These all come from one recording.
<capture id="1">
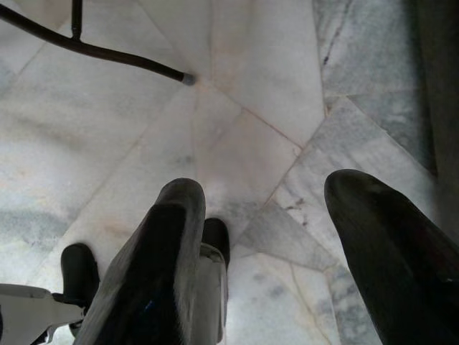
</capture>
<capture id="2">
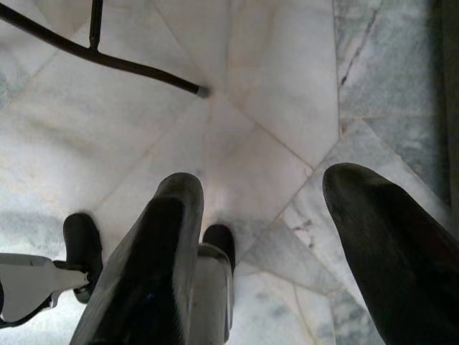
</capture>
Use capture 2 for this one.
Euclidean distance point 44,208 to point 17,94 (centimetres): 27.3
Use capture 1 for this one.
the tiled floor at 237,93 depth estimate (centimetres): 66.2
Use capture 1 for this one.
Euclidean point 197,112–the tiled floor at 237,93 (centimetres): 10.0
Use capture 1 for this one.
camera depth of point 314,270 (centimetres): 63.1
